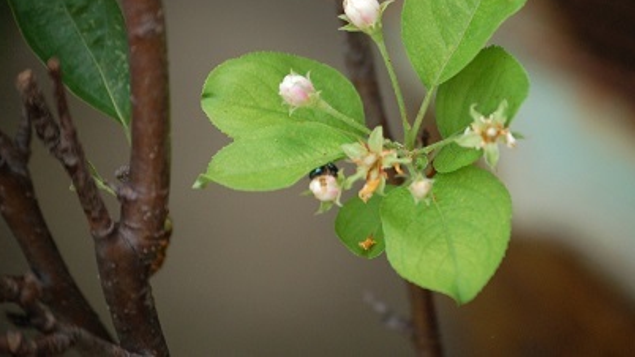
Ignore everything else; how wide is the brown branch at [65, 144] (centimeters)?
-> 0.8 cm.
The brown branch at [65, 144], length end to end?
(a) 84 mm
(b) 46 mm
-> b
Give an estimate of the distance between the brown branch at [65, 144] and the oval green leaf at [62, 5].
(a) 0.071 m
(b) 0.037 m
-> a
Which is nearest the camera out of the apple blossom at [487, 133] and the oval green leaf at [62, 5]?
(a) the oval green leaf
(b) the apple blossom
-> b
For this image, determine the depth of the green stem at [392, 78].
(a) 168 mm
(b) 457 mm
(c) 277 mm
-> b
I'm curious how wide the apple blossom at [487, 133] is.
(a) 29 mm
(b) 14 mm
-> b
